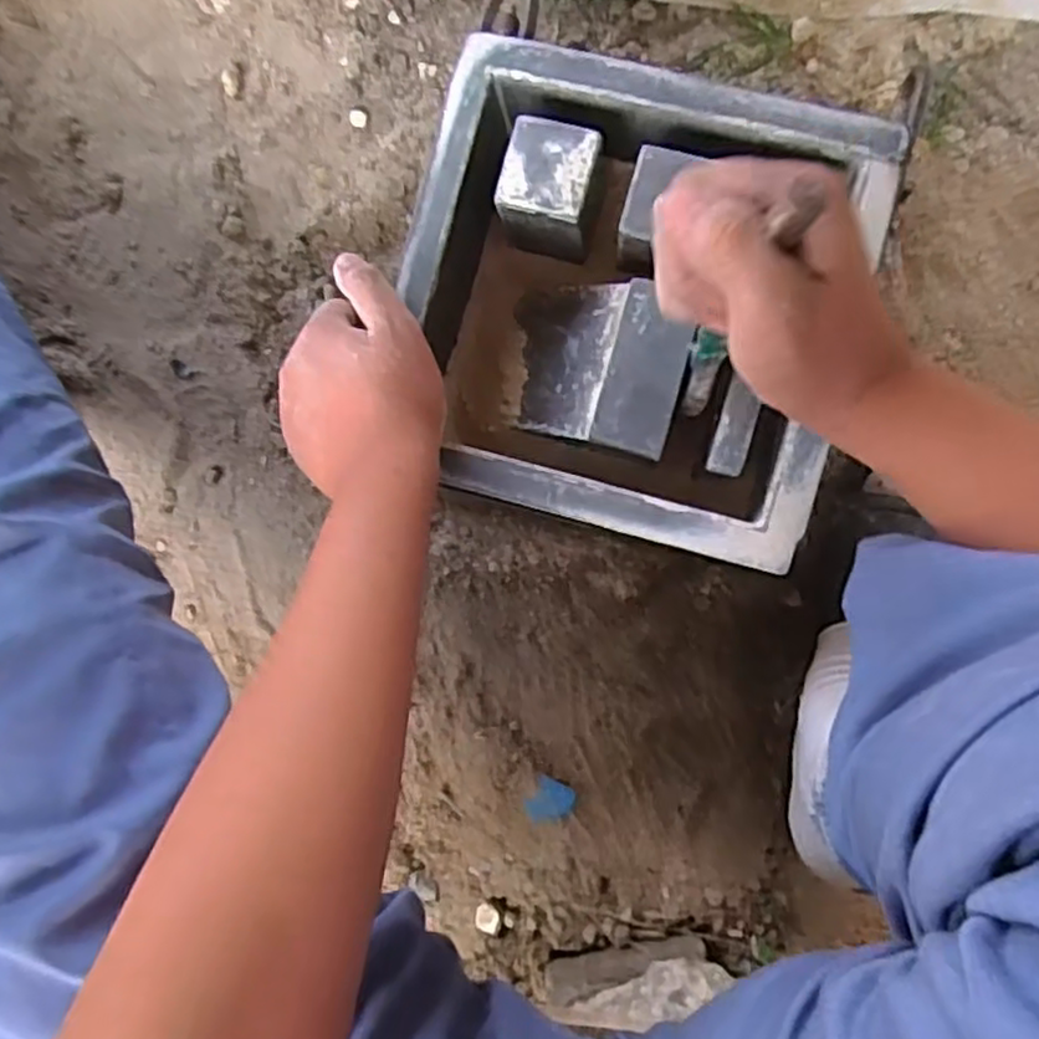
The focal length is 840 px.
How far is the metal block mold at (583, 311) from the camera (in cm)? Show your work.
Edge pixels: (686, 73), (569, 520)
Physical span ≈ 26.6 cm
Span in the image = √((686 - 569)² + (520 - 73)²) = 462 px
Depth = focal length × physical span / span in the image = 840 × 26.6 / 462 = 48.4 cm
